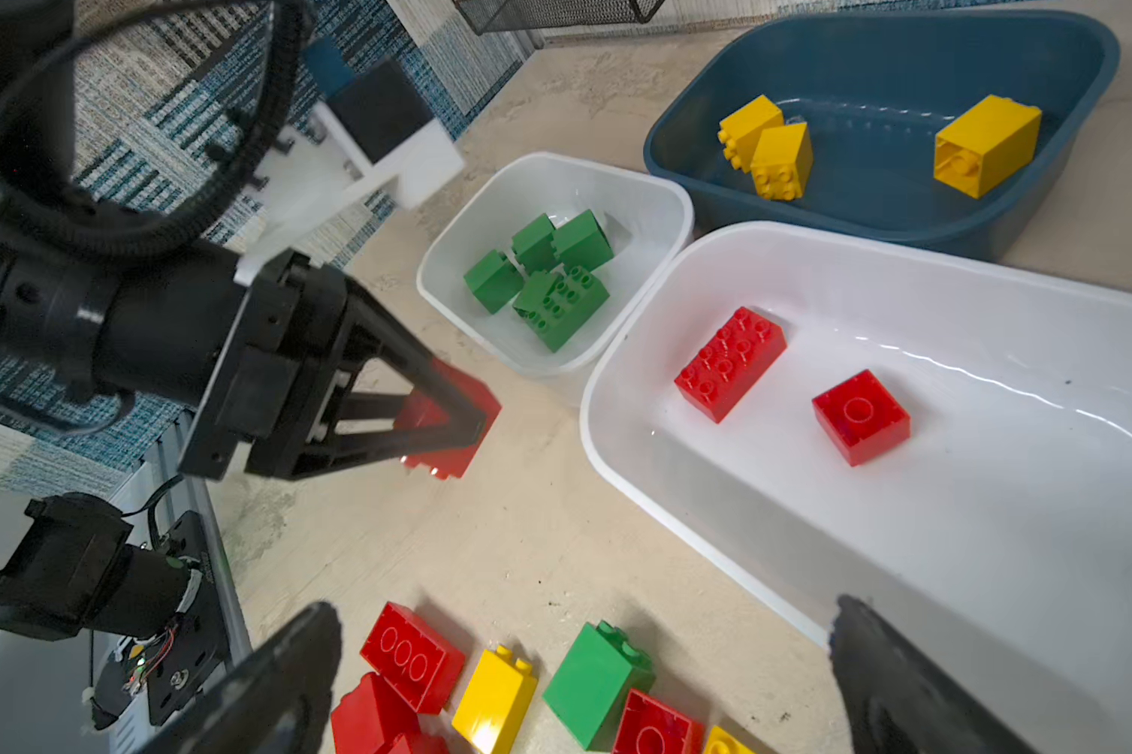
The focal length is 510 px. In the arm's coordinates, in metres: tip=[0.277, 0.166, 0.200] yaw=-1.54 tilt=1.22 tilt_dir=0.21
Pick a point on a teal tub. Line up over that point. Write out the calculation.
Teal tub: pixel (889, 37)
Where the gripper would land: (777, 735)
Error right in the image ≈ 0.175 m
Error up in the image ≈ 0.341 m
Image right, in the arm's axes = (cos(yaw), sin(yaw)) = (cos(-1.54), sin(-1.54)) = (0.031, -1.000)
Image up, in the arm's axes = (-sin(yaw), cos(yaw)) = (1.000, 0.031)
Move = error right * image right + error up * image up = 0.175 * (0.031, -1.000) + 0.341 * (1.000, 0.031) = (0.346, -0.164) m
Target = tip + move = (0.277, 0.166) + (0.346, -0.164) = (0.623, 0.002) m
Distance to move = sqrt(0.346^2 + (-0.164)^2) = 0.383 m
Already lined up (within 0.02 m)? 0.383 >= 0.02, so no
